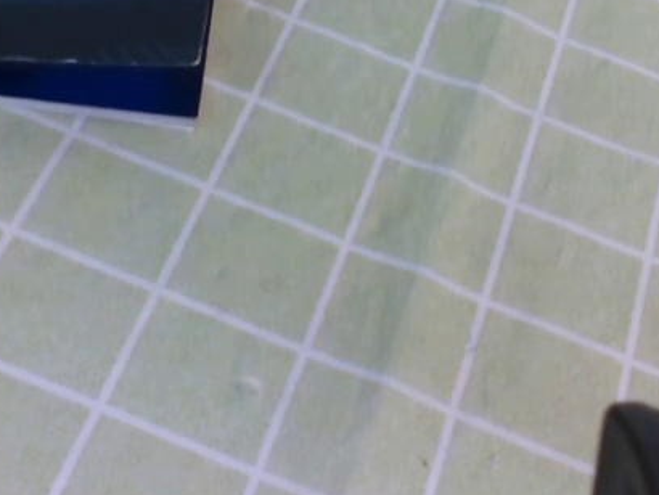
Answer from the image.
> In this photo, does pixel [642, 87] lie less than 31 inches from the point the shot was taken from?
yes
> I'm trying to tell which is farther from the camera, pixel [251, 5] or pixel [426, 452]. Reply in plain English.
Out of pixel [251, 5] and pixel [426, 452], the one further from the camera is pixel [251, 5].
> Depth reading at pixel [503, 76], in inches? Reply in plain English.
The camera sees pixel [503, 76] at a depth of 14.4 inches.
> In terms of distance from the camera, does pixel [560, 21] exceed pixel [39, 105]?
yes
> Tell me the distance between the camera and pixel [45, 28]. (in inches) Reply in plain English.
The camera depth at pixel [45, 28] is 12.5 inches.
